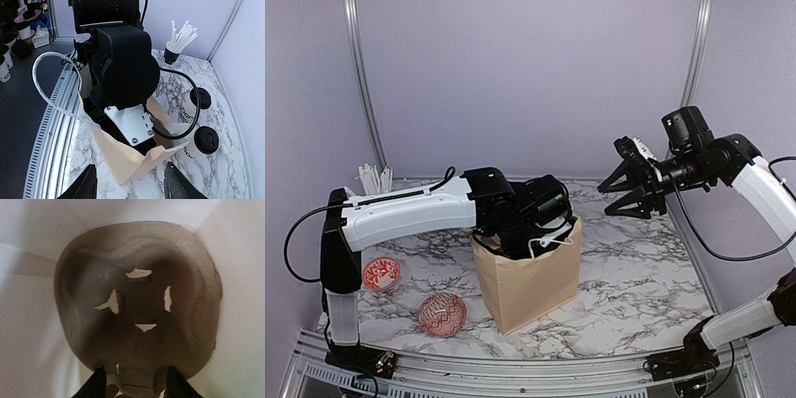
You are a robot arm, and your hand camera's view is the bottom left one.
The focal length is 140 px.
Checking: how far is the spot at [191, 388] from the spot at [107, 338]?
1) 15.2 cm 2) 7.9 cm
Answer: 2
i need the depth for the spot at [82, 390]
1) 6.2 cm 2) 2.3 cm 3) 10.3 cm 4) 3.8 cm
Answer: 1
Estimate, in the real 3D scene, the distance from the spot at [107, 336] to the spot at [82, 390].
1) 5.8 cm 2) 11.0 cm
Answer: 1
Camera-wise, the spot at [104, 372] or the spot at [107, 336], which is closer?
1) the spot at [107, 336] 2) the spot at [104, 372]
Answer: 2
